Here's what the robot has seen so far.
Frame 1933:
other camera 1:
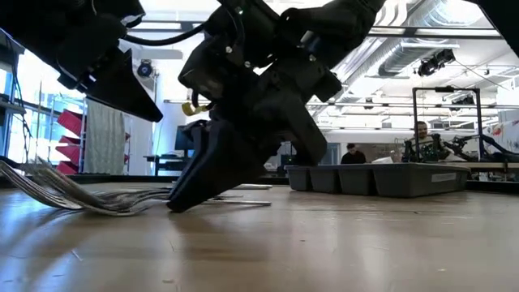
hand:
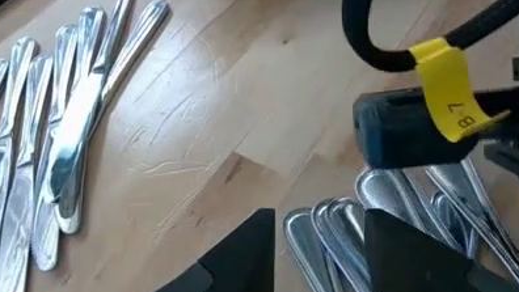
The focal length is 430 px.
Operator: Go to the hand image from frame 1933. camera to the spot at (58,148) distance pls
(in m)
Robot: ~0.271 meters
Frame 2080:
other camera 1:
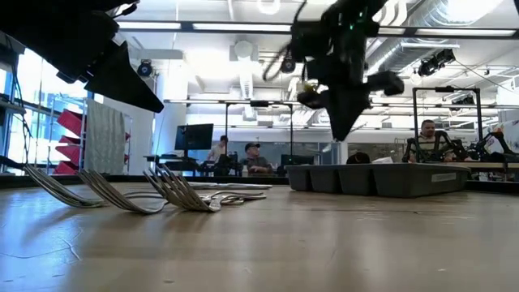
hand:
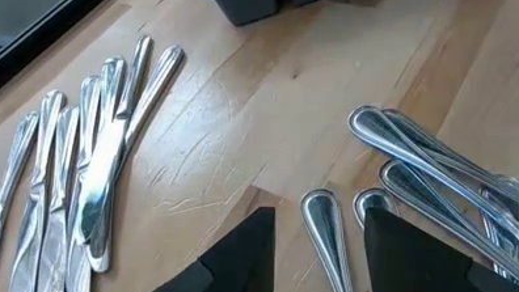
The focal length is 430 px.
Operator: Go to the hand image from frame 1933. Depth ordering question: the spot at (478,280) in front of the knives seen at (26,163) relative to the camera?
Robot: Yes
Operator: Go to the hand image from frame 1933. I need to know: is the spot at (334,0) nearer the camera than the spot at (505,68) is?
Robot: No
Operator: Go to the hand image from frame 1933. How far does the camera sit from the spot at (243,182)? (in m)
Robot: ~0.232 meters
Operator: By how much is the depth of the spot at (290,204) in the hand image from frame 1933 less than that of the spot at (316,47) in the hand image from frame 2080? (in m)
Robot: 0.104 meters
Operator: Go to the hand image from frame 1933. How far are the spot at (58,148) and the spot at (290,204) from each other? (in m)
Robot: ~0.154 meters
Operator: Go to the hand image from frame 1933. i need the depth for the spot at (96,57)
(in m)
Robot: ~0.326 meters
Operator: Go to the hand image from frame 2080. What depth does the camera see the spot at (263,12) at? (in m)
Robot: ~0.360 meters
